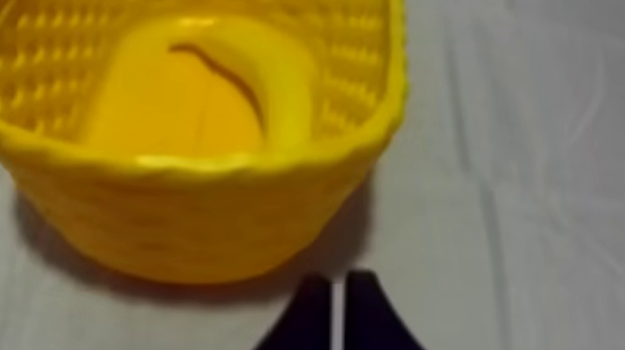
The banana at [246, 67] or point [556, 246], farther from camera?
The banana at [246, 67].
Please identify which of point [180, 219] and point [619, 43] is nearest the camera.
Point [180, 219].
